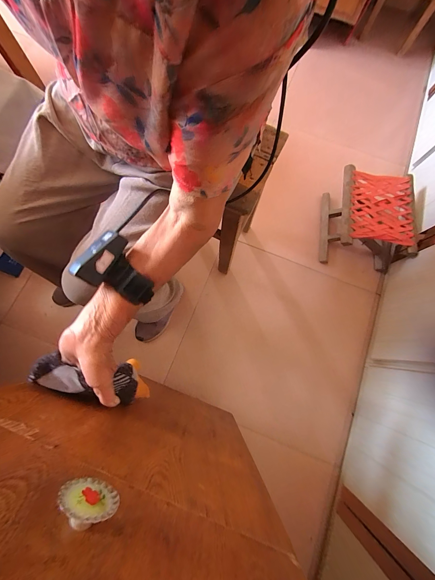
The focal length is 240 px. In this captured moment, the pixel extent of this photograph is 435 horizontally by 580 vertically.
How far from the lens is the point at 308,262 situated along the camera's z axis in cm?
91.0

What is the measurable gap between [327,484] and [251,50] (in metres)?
0.980

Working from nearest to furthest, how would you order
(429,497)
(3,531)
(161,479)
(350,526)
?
(3,531) → (161,479) → (429,497) → (350,526)

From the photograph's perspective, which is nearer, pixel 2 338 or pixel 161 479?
pixel 161 479

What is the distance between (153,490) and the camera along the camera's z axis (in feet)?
0.700

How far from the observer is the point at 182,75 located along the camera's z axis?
0.549 ft

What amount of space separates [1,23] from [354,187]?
130.3 centimetres

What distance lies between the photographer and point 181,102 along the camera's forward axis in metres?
0.184

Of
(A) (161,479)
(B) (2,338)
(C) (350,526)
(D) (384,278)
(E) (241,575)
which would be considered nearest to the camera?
(E) (241,575)

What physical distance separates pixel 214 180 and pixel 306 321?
2.419 feet

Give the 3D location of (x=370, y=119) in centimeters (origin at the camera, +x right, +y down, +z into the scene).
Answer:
(70.5, -78.7, 112.8)

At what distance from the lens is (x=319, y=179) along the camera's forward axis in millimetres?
1000

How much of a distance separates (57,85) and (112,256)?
339 millimetres

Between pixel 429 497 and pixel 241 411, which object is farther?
pixel 241 411

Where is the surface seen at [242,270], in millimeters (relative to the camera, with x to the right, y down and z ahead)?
(91, -73, 907)

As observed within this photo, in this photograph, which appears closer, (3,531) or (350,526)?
(3,531)

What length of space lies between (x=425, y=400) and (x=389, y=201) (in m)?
0.584

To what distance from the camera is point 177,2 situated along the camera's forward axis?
130mm

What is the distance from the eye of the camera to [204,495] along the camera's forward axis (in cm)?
23.8

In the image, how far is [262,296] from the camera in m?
0.900

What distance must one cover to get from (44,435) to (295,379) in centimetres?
75.0

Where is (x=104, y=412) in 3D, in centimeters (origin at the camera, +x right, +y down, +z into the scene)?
(-15.8, 17.1, 33.7)

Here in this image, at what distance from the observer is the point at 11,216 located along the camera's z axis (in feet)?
1.369
